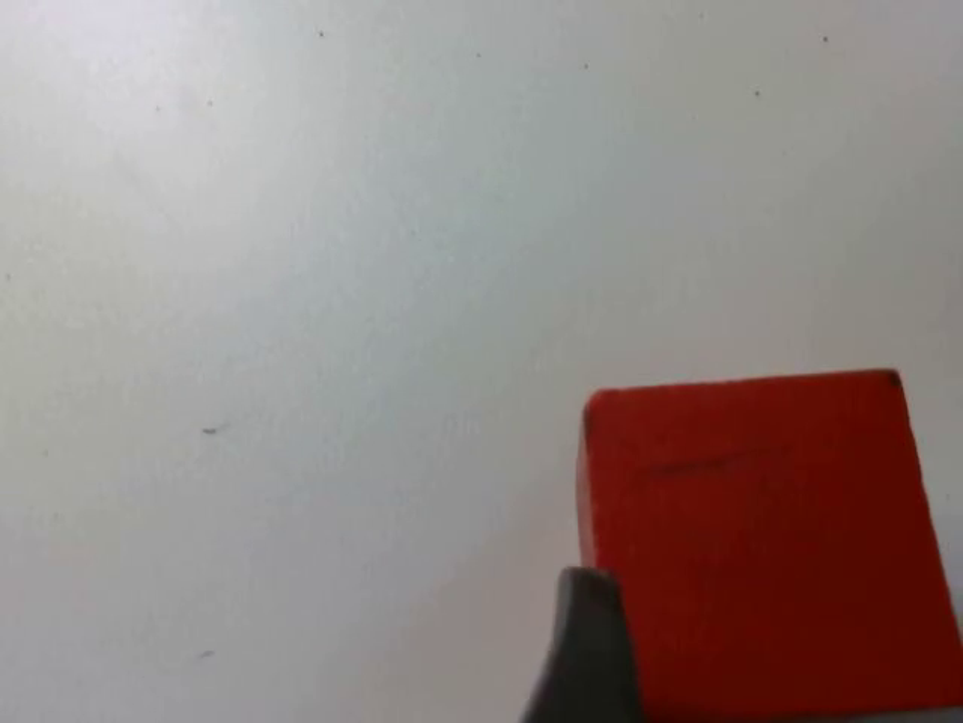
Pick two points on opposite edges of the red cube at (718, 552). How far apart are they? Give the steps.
True span ≈ 4.6 cm
Edge pixels: (593, 563), (935, 534)
Apparent span = √((935 − 593)² + (563 − 534)²) = 343 px
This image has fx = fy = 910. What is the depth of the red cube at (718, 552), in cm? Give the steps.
Distance from the camera = focal length × true span ÷ apparent span = 910 × 4.6 ÷ 343 = 12.2 cm
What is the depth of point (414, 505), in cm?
19.0
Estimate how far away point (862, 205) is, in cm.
20.9
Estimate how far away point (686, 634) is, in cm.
12.3
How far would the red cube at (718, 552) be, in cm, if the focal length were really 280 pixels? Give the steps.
Distance from the camera = focal length × true span ÷ apparent span = 280 × 4.6 ÷ 343 = 3.8 cm
